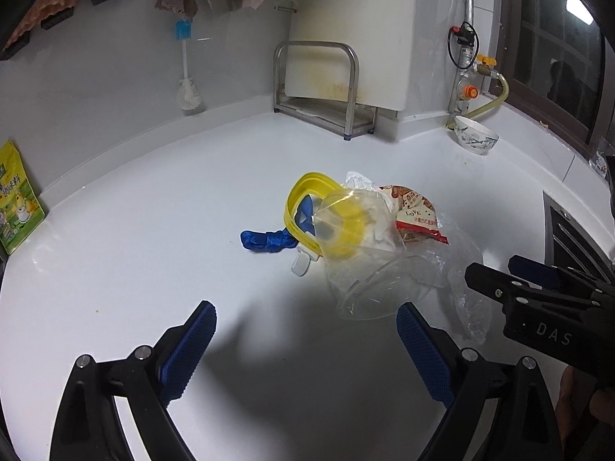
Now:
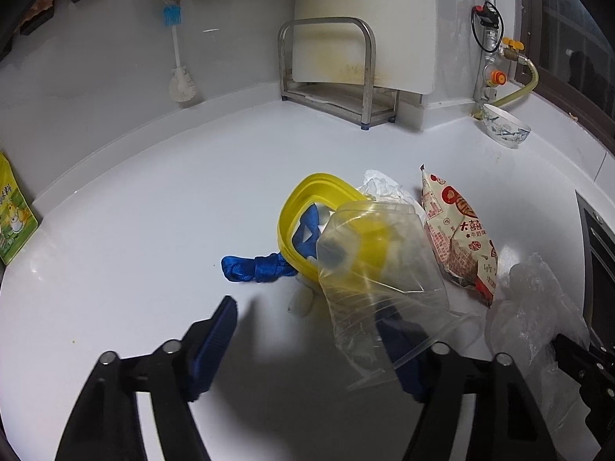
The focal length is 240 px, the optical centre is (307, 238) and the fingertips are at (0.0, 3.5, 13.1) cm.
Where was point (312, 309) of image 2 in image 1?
[308, 270]
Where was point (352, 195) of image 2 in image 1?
[337, 188]
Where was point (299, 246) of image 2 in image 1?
[299, 225]
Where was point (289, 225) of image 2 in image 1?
[291, 210]
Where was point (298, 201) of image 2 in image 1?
[297, 192]
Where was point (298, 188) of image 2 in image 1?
[298, 183]
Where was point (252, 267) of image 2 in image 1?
[264, 239]
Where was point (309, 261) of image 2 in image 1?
[306, 235]
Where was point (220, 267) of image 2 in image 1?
[239, 239]
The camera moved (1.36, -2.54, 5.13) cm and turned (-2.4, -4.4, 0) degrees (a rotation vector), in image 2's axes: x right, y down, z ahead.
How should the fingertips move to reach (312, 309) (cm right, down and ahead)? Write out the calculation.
Match in image 1: (308, 270)
Lens distortion: small
Without the rotation = (308, 270) rotated by (2.4, 4.4, 0) degrees = (326, 260)
Disparity in y = 260 - 309 = -49 px
Pixels from centre = 260 - 238 = 22 px
Depth = (focal length × move down - pixels from centre × move ahead) / disparity = (240 × (-2.54) - 22 × 5.13) / (-49) = (-609.6 - 112.86) / (-49) = -722.46 / (-49) = 14.7 cm
Right of the camera = (x - centre x) × depth / focal length = (312 - 307) × 14.7 / 240 = 0.3 cm
Down from the camera = (y - centre y) × depth / focal length = (309 - 238) × 14.7 / 240 = 4.3 cm
Offset = (right, down, depth) - fingertips = (0.3, 4.3, 14.7) - (0.0, 3.5, 13.1) = (0.3, 0.8, 1.6) cm
Would closing now pinch that exact spot? maybe
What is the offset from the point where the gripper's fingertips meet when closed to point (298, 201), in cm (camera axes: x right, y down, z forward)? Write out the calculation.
Match in image 1: (297, 192)
Lens distortion: small
Without the rotation = (297, 192) rotated by (2.4, 4.4, 0) degrees = (315, 181)
Disparity in y = 181 - 201 = -20 px
Pixels from centre = 181 - 238 = -57 px
Depth = (focal length × move down - pixels from centre × move ahead) / disparity = (240 × (-2.54) - (-57) × 5.13) / (-20) = (-609.6 - (-292.41)) / (-20) = -317.19 / (-20) = 15.9 cm
Right of the camera = (x - centre x) × depth / focal length = (298 - 307) × 15.9 / 240 = -0.6 cm
Down from the camera = (y - centre y) × depth / focal length = (201 - 238) × 15.9 / 240 = -2.5 cm
Offset = (right, down, depth) - fingertips = (-0.6, -2.5, 15.9) - (0.0, 3.5, 13.1) = (-0.6, -6.0, 2.8) cm
Would closing now pinch that exact spot? no
